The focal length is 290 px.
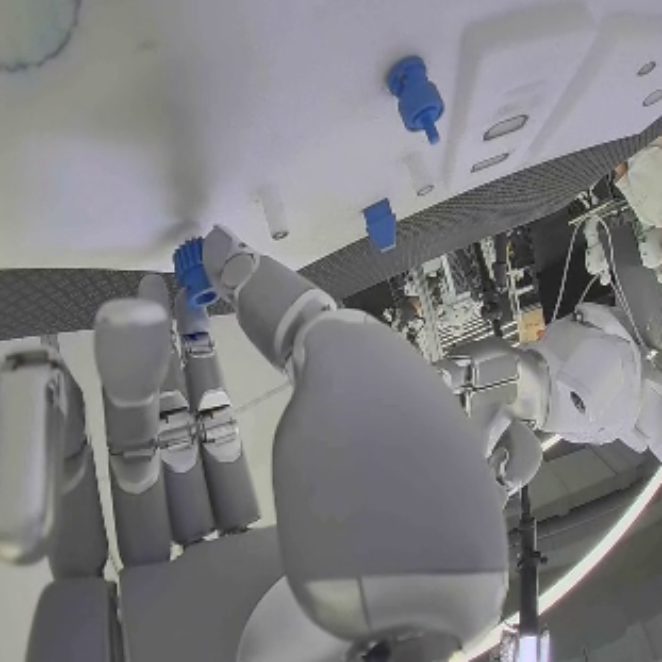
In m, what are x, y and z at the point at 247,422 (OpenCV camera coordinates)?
(-0.362, 0.326, 1.210)

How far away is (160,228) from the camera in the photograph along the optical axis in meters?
0.109

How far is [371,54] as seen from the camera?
0.072 meters

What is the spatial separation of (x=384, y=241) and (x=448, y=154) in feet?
0.205

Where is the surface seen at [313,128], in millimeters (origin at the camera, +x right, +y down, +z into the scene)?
(-4, -59, 96)

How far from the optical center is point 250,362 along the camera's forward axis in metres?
1.193

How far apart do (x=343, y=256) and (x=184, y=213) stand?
0.729 feet

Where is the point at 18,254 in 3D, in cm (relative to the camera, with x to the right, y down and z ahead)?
(-11.5, -2.8, 6.5)

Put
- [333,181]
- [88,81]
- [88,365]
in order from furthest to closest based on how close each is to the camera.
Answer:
[88,365] > [333,181] > [88,81]

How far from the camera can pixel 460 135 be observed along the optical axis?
12.0cm

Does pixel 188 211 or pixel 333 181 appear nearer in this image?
pixel 188 211

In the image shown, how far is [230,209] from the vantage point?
0.123 meters

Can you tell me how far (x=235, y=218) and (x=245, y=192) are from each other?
2.0cm

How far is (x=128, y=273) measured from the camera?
0.138 m

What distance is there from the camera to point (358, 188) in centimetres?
15.9

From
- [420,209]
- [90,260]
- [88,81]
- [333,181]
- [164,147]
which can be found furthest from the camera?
[420,209]

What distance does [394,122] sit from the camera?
109 millimetres

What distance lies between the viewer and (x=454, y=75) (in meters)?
0.087

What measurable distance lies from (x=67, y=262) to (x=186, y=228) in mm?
58

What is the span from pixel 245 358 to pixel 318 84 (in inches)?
45.75

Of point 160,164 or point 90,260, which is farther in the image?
point 90,260

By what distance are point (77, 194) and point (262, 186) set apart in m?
0.074

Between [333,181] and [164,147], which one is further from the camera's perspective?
[333,181]
